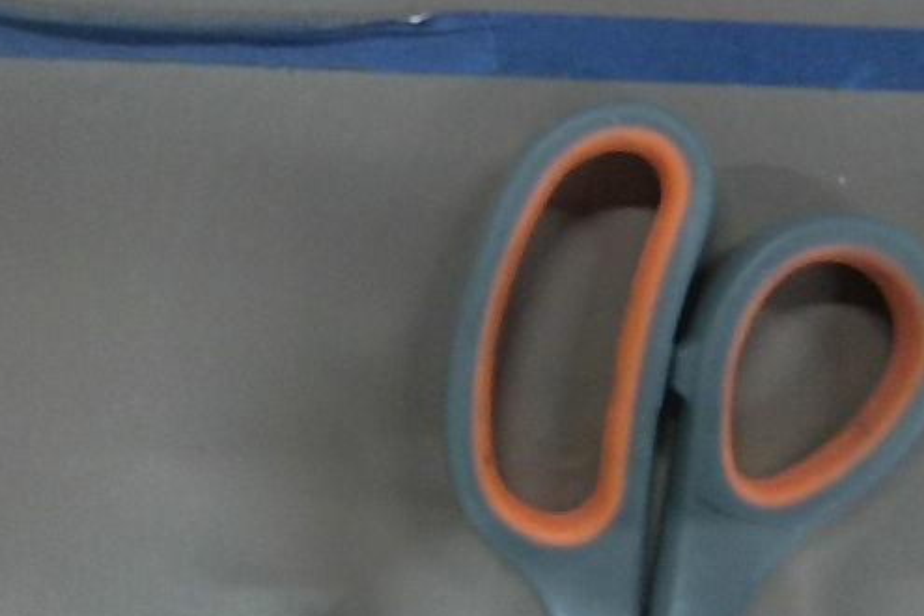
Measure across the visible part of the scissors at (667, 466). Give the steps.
Actual size ≈ 6.6 cm
Edges: (458, 324), (790, 549)
Size in the image = sqrt((790 - 458)^2 + (549 - 324)^2) = 401 px
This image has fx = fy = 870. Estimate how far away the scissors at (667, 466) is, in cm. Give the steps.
Depth = focal length * actual size / size in the image = 870 * 6.6 / 401 = 14.3 cm
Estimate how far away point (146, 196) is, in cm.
13.6
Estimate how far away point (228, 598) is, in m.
0.144
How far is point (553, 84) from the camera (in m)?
0.139
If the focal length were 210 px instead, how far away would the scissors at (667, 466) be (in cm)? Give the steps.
Depth = focal length * actual size / size in the image = 210 * 6.6 / 401 = 3.5 cm
